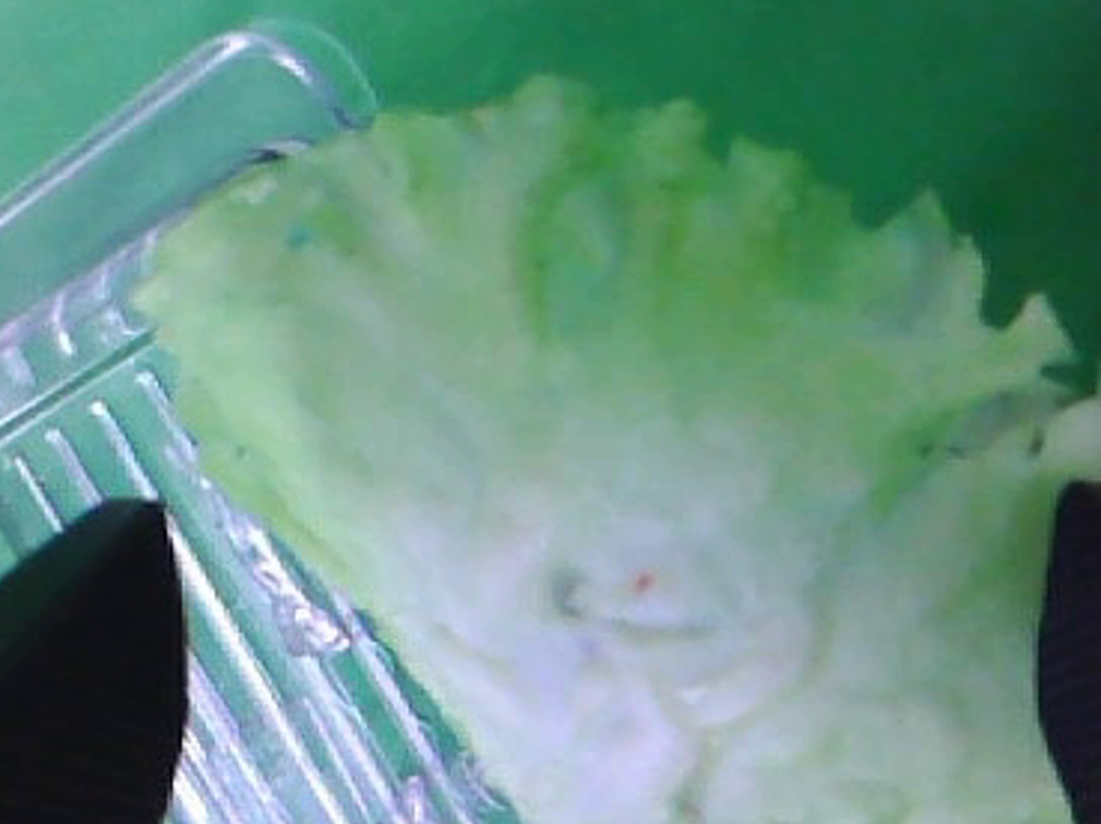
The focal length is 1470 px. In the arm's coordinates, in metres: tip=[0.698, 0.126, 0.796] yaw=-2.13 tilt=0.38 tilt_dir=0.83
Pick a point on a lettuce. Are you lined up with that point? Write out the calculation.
Lettuce: at (553, 335)
Going straight down, the gripper lands at: (651, 533)
Offset right in the picture ~ -0.009 m
Offset up in the picture ~ 0.017 m
Picture right, in the arm's axes = (cos(yaw), sin(yaw)) = (cos(-2.13), sin(-2.13)) = (-0.531, -0.848)
Picture up, in the arm's axes = (-sin(yaw), cos(yaw)) = (0.848, -0.531)
Move = offset right * picture right + offset up * picture up = -0.009 * (-0.531, -0.848) + 0.017 * (0.848, -0.531) = (0.019, -0.001) m
New position = tip + move = (0.698, 0.126) + (0.019, -0.001) = (0.717, 0.125) m
Length of the move = sqrt(0.019**2 + (-0.001)**2) = 0.019 m
Lined up (within 0.02 m)? 0.019 < 0.02, so yes
